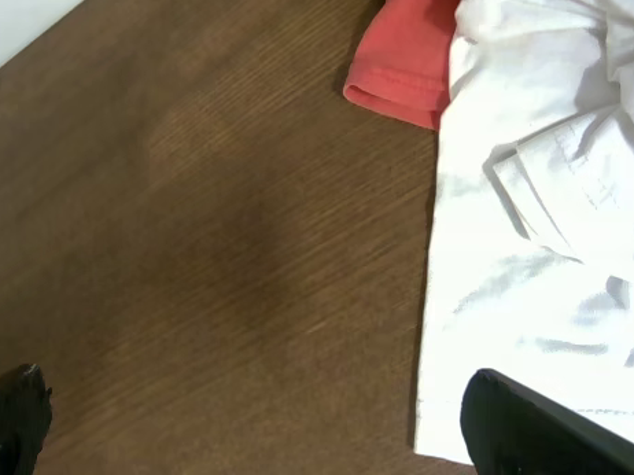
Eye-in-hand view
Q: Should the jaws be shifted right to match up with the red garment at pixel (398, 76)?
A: yep
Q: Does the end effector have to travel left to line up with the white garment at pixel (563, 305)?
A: nope
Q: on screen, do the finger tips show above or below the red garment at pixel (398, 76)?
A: below
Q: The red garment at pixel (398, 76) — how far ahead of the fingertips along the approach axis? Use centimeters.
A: ~14.1 cm
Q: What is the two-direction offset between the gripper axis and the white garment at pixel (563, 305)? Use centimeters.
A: right 11.8 cm, down 2.7 cm
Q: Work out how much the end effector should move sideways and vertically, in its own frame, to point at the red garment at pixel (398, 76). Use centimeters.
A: right 6.4 cm, up 4.9 cm
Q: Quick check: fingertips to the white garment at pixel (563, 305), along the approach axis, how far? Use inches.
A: ~2.8 in
